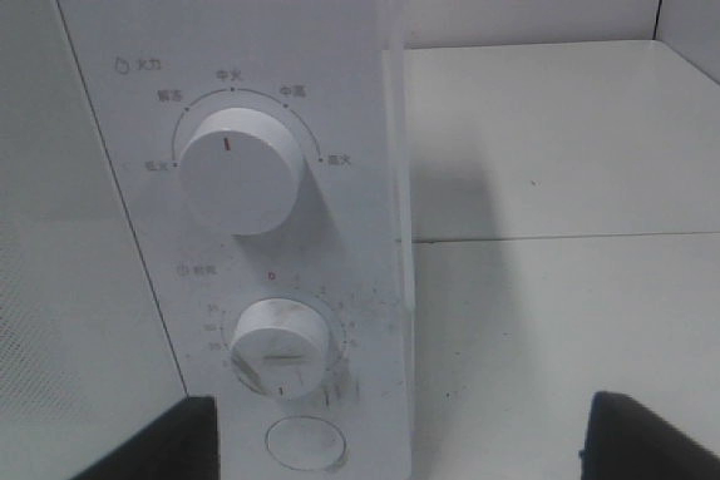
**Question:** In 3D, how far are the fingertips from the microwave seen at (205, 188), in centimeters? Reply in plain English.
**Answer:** The Euclidean distance from the gripper fingertips to the microwave seen at (205, 188) is 11.2 centimeters.

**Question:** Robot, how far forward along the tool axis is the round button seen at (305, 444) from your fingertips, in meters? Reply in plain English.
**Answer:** The approach depth from the fingertips to the round button seen at (305, 444) is about 0.136 meters.

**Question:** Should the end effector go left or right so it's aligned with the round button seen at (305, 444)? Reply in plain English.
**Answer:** With respect to the fingers, the round button seen at (305, 444) is located on the left.

